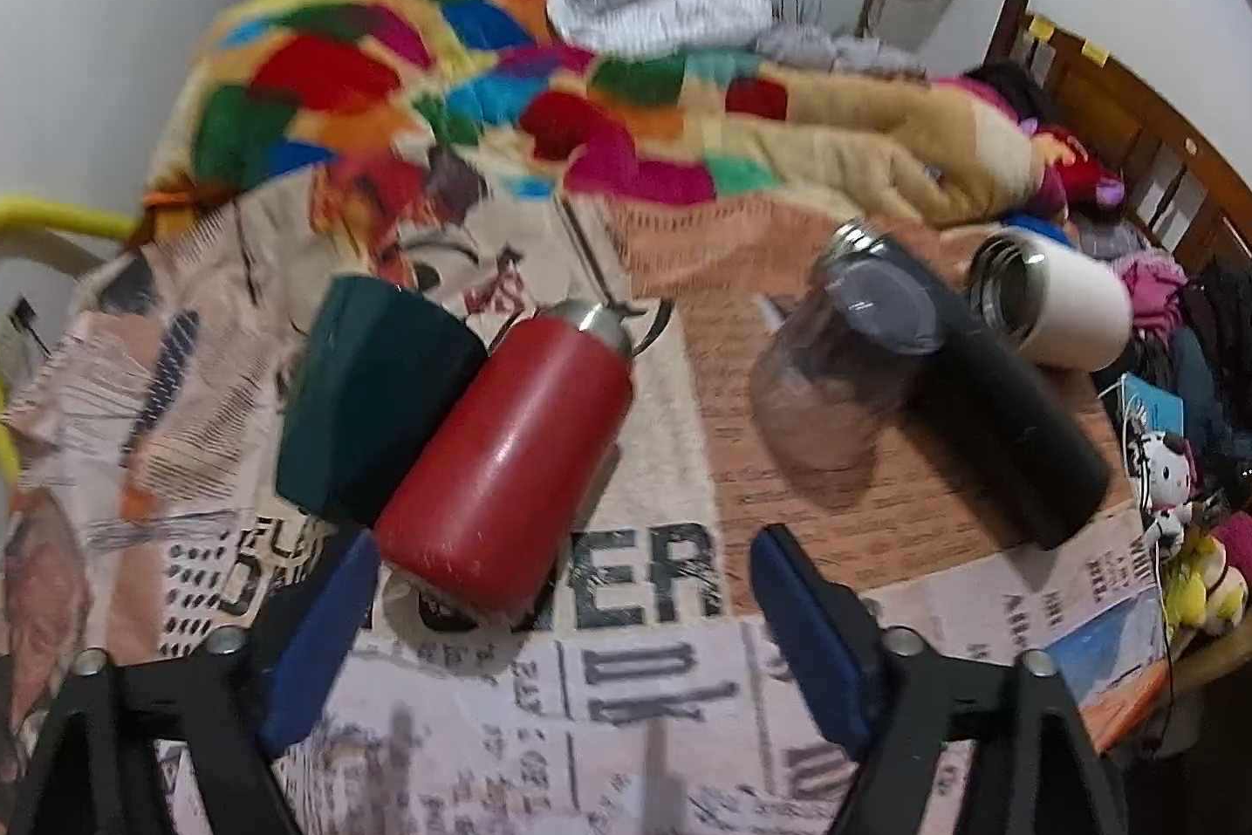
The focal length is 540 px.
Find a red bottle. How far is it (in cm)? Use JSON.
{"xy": [482, 513], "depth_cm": 16.5}
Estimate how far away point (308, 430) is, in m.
0.178
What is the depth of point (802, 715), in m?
0.172
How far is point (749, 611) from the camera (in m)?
0.198
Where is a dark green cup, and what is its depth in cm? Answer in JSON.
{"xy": [385, 367], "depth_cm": 18.3}
